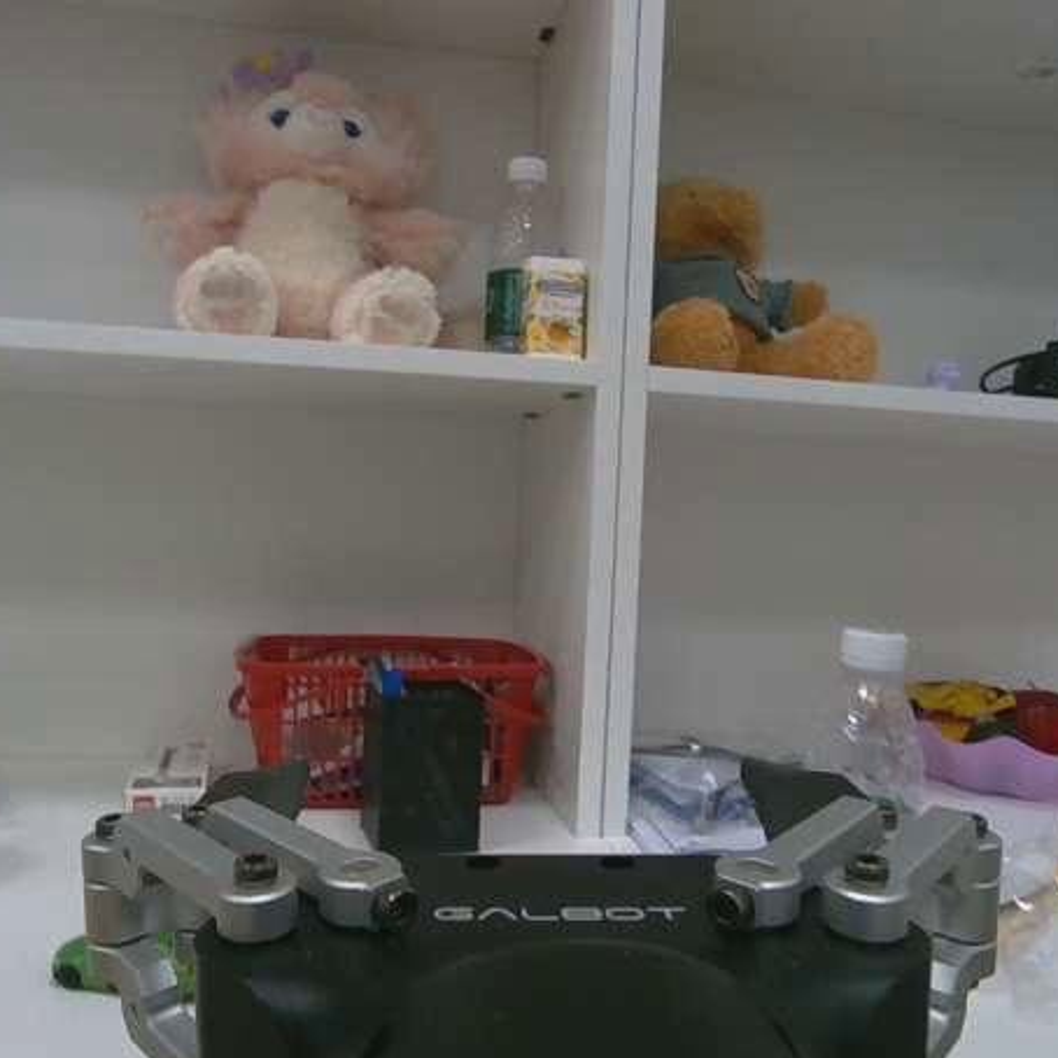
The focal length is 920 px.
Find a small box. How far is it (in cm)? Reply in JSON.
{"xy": [553, 278], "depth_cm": 67.5}
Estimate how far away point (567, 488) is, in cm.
73.1
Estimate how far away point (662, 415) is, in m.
0.79
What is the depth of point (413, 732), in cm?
61.1
